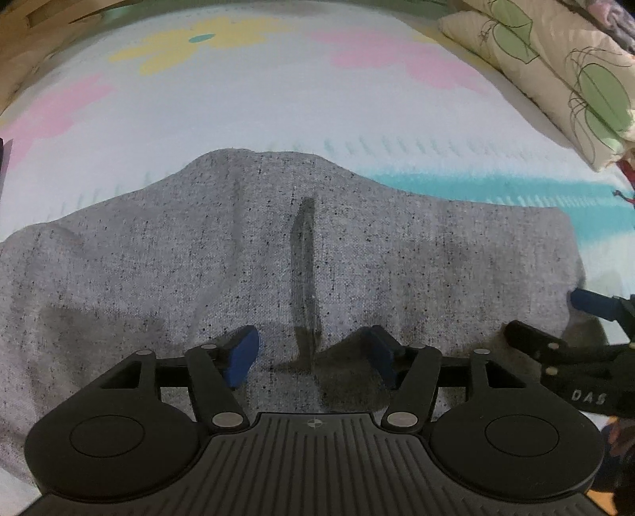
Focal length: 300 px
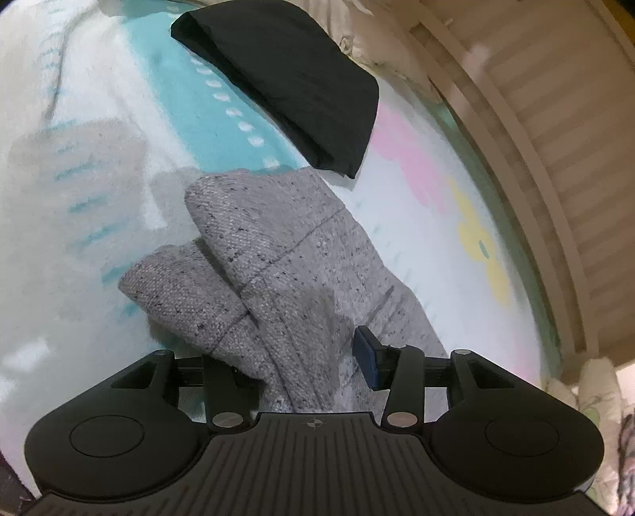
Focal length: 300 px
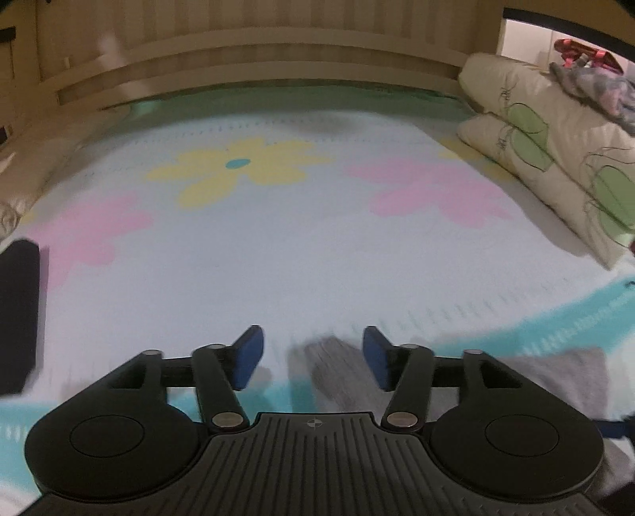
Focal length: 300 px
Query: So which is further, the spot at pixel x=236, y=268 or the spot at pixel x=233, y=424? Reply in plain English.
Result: Looking at the spot at pixel x=236, y=268 and the spot at pixel x=233, y=424, the one further back is the spot at pixel x=236, y=268.
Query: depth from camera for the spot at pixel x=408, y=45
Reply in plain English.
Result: The distance between the lens and the spot at pixel x=408, y=45 is 92.5 cm.
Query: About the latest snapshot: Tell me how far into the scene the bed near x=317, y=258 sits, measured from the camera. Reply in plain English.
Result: Looking through the camera, the bed near x=317, y=258 is about 34.2 cm away.
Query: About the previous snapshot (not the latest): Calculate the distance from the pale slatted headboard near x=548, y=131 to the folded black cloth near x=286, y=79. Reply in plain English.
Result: The real-world distance between the pale slatted headboard near x=548, y=131 and the folded black cloth near x=286, y=79 is approximately 122.3 cm.
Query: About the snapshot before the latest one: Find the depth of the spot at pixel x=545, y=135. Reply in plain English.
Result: Measured from the camera, the spot at pixel x=545, y=135 is 85.3 cm away.
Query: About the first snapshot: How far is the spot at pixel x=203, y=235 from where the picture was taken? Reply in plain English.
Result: The scene depth at the spot at pixel x=203, y=235 is 16.4 cm.
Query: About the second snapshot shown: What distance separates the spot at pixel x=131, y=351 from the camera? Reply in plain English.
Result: The spot at pixel x=131, y=351 has a depth from the camera of 11.1 cm.
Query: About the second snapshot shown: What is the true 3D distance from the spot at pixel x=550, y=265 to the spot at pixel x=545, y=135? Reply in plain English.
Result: The vector from the spot at pixel x=550, y=265 to the spot at pixel x=545, y=135 has a length of 57.4 cm.
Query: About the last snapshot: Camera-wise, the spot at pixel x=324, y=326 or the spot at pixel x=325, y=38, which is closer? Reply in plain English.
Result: Of the spot at pixel x=325, y=38 and the spot at pixel x=324, y=326, the one nearer the lens is the spot at pixel x=324, y=326.
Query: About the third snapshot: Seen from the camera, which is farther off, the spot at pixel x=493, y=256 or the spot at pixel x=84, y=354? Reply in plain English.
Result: Between the spot at pixel x=493, y=256 and the spot at pixel x=84, y=354, the object deeper in the scene is the spot at pixel x=493, y=256.
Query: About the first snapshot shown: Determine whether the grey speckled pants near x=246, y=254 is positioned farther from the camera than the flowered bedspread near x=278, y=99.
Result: no
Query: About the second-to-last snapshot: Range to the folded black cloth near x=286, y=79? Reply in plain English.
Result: The depth of the folded black cloth near x=286, y=79 is 23.6 cm.
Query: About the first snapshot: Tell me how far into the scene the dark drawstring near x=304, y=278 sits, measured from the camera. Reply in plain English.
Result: The dark drawstring near x=304, y=278 sits 14.9 cm from the camera.
